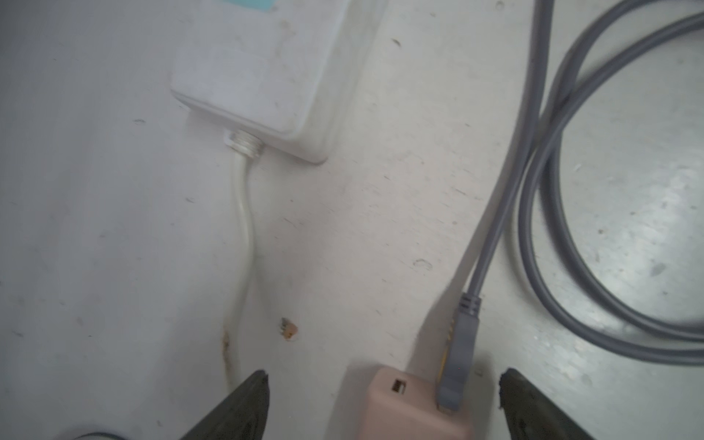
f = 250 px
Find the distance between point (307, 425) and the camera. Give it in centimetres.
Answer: 13
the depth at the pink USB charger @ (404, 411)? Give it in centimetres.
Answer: 9
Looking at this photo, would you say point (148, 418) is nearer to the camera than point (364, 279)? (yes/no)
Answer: no
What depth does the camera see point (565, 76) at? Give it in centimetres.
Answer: 10
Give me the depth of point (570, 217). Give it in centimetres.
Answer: 10
